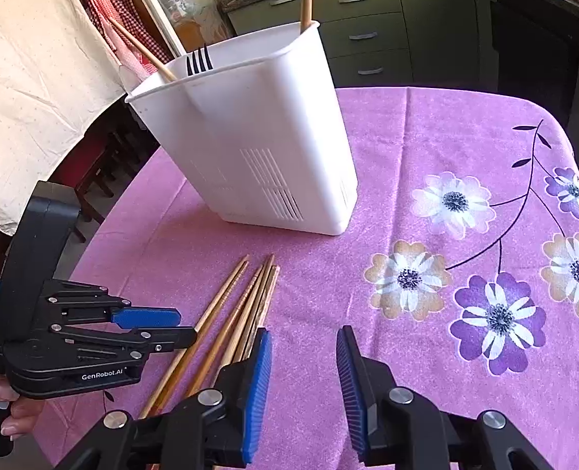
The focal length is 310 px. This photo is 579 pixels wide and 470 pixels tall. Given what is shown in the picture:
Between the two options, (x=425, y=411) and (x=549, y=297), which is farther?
(x=549, y=297)

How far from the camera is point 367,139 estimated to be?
32.0cm

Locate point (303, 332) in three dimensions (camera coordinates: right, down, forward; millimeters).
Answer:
(9, 69, 213)

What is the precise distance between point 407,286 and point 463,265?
46 mm

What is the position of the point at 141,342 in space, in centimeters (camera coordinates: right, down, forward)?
(-9.6, 6.7, 17.5)

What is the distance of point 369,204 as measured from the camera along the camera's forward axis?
0.264 metres

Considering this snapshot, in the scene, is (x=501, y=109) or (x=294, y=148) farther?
(x=501, y=109)

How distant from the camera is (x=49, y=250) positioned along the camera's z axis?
11.9 cm

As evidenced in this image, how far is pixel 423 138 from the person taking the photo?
0.294 metres

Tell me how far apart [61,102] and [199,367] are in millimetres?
1148

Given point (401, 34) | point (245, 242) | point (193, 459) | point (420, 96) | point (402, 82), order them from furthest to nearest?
point (402, 82) → point (401, 34) → point (420, 96) → point (245, 242) → point (193, 459)

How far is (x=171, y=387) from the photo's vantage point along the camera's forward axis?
0.712 ft

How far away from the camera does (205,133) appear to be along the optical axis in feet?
0.653

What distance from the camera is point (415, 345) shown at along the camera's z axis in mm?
180

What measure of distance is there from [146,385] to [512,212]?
0.343m

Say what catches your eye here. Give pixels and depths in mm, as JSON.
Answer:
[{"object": "black fork", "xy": [199, 60], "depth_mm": 213}, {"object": "pink flowered cloth", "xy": [480, 244], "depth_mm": 205}]

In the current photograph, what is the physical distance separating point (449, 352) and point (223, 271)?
0.640 ft

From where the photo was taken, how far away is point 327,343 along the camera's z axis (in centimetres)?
20.2
